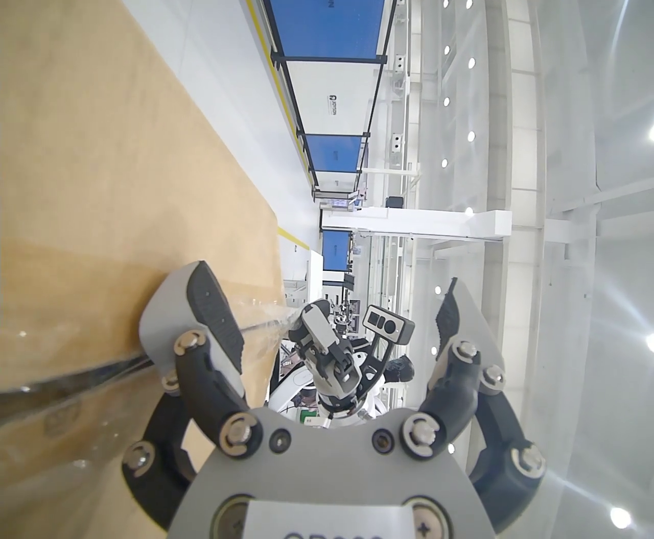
1. quick q: the spot at (x=262, y=119) under 4 meters from the cam?
Yes
2. Camera-to-spot at (x=353, y=403) range?
Around 0.30 meters
3. distance camera the spot at (x=314, y=110)
Around 3.12 meters
4. I'd like the distance from the camera to the spot at (x=220, y=86).
Around 1.54 meters
5. Which is the more faraway one, the spot at (x=336, y=14) or the spot at (x=341, y=57)?
The spot at (x=341, y=57)
6. Estimate depth: the spot at (x=326, y=116).
Around 3.25 meters
7. Distance, the spot at (x=341, y=57) to the spot at (x=314, y=110)?
Around 0.87 meters
8. Find the real distance, not the image one, between the spot at (x=220, y=86) and the spot at (x=353, y=403).
Around 2.01 meters
